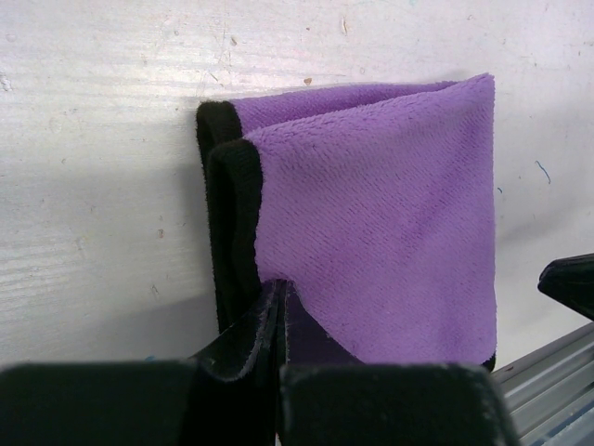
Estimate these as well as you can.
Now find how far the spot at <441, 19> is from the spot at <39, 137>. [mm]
178 mm
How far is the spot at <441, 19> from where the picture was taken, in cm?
17.5 cm
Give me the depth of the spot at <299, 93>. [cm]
14.1 cm
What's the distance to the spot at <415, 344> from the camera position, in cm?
17.5 cm
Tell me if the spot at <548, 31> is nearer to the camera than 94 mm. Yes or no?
No
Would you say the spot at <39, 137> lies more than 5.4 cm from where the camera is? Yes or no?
Yes
